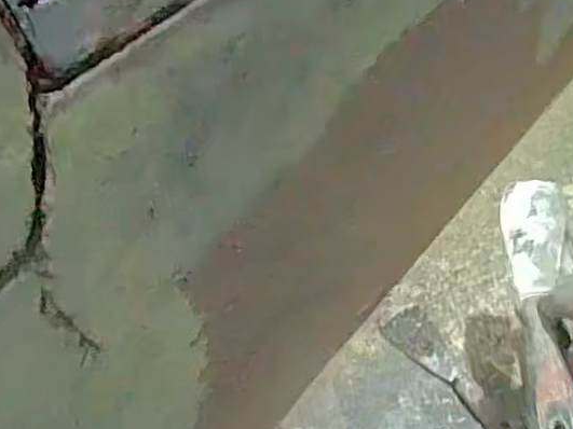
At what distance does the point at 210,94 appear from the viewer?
1.188ft

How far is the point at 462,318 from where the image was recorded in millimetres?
655

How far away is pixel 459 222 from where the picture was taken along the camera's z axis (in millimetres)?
738

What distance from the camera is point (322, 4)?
396mm

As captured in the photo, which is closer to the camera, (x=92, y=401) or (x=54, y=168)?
(x=54, y=168)

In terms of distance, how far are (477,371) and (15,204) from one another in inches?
18.04

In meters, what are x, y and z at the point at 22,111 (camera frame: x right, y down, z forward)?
(-0.103, -0.041, 0.283)

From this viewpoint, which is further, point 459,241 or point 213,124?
point 459,241

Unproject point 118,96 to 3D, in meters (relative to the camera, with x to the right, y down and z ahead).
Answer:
(-0.074, -0.053, 0.315)

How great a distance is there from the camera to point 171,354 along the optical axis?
17.19 inches

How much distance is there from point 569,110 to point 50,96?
27.17 inches

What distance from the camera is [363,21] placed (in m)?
0.431

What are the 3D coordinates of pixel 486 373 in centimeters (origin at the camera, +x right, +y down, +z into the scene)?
(18.7, 14.9, 61.3)

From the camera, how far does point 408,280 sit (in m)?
0.694

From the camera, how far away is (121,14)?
0.972 ft

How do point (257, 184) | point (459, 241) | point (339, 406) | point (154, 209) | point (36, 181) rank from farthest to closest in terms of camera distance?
point (459, 241)
point (339, 406)
point (257, 184)
point (154, 209)
point (36, 181)

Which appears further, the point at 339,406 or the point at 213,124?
the point at 339,406

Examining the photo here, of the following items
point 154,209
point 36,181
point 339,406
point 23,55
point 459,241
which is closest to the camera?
point 23,55

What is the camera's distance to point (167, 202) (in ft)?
1.226

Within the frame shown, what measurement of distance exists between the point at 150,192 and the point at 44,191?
0.061 meters

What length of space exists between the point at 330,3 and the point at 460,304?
1.225 feet

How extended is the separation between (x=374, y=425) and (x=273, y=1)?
0.400 m

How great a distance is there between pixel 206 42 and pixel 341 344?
1.291 ft
